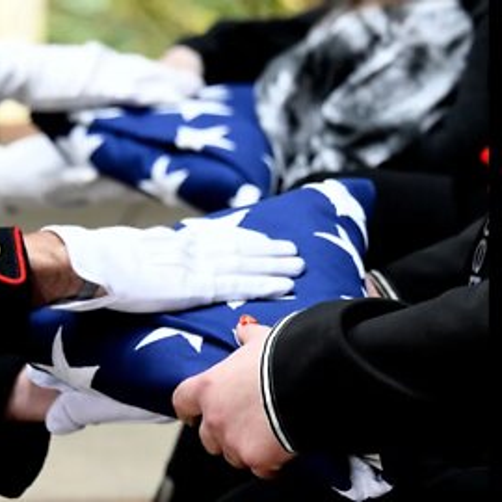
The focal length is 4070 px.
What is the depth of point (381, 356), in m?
2.69
